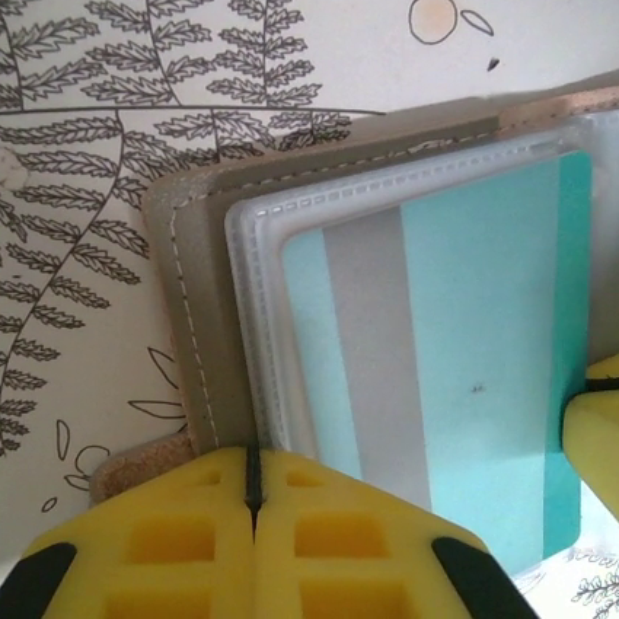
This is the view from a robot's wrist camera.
To get my fingers lined up with the teal credit card seen at x=456, y=357, which way and how far do I move sideways, in inches? Answer: right 1.3in
Teleop check: in the wrist view, should I jog up or down to line up with the teal credit card seen at x=456, y=357, and how far, in inches? Answer: up 0.7in
Along the approach vector, what's the offset from the TCP to the teal credit card seen at x=456, y=357, in inches? Answer: approx. 0.4in
